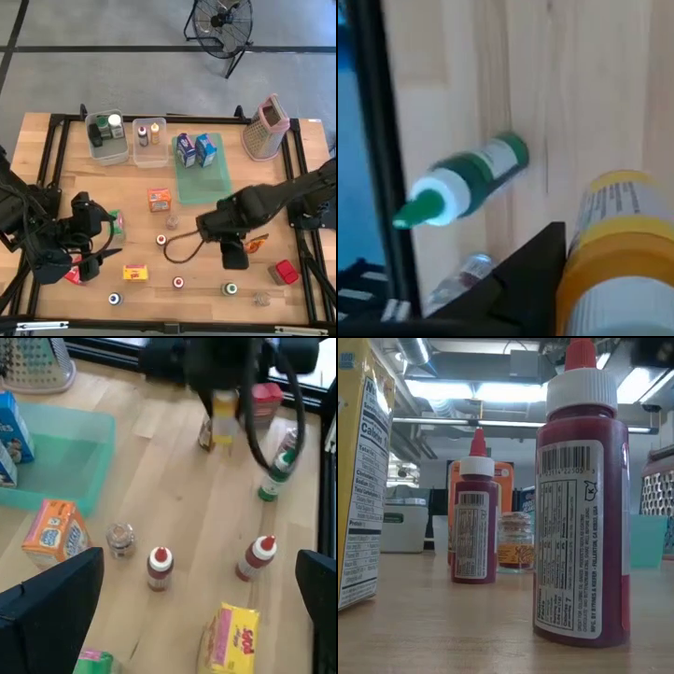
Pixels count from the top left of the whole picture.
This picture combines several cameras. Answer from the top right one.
Depth of the green bottle at (466, 178) from the viewer?
(A) 0.225m
(B) 0.322m
(A)
what is distance of the yellow-orange squeeze bottle at (621, 243) to the camera
(A) 0.167m
(B) 0.344m
(C) 0.039m
(D) 0.081m
(D)
how far between the green bottle at (466, 178) and the yellow-orange squeeze bottle at (621, 243)
(A) 0.073m
(B) 0.646m
(C) 0.151m
(D) 0.312m
(C)
